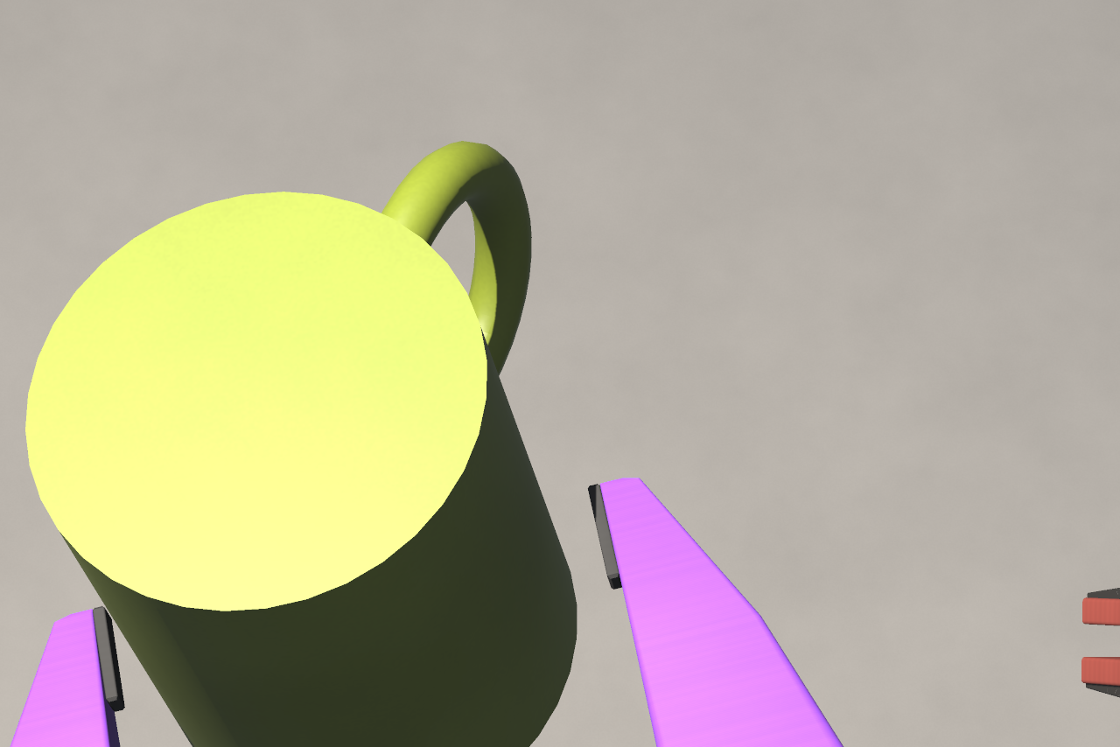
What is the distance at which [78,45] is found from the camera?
1.991 m

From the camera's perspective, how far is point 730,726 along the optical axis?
0.619m

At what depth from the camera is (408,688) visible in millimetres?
638

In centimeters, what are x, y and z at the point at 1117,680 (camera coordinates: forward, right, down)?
(90.3, 12.7, 7.0)

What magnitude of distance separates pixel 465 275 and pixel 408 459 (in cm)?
132.1

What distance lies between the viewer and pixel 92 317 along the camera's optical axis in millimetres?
630

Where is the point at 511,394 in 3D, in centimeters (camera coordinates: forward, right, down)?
(189.9, -2.3, 1.0)

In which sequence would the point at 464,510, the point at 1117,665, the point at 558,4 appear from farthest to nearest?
the point at 558,4 > the point at 1117,665 > the point at 464,510

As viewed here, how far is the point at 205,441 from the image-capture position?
61.6cm

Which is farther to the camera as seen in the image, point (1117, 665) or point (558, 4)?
point (558, 4)

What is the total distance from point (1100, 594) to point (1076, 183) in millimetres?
1055

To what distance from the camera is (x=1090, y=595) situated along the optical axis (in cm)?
91.8

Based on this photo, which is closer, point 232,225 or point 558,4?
point 232,225

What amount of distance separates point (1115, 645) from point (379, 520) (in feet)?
4.165

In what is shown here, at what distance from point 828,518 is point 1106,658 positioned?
3.146ft

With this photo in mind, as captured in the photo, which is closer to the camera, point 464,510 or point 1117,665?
point 464,510

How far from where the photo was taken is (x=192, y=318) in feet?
2.057

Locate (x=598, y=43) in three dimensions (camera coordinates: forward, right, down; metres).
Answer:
(1.989, 0.019, -0.166)

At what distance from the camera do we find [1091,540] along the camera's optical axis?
1862mm

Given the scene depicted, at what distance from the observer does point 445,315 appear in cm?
62.0

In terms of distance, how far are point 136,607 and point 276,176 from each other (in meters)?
1.350

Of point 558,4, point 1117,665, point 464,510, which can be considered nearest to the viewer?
point 464,510

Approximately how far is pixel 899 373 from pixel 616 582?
1.269m
